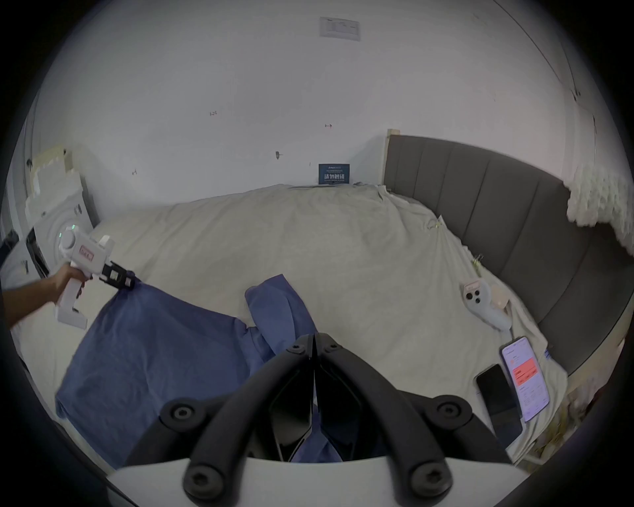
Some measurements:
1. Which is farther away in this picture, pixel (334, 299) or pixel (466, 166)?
pixel (466, 166)
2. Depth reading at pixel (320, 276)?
approximately 37.3 centimetres
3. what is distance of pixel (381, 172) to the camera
approximately 101.9 centimetres
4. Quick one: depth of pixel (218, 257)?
approximately 42.9 centimetres
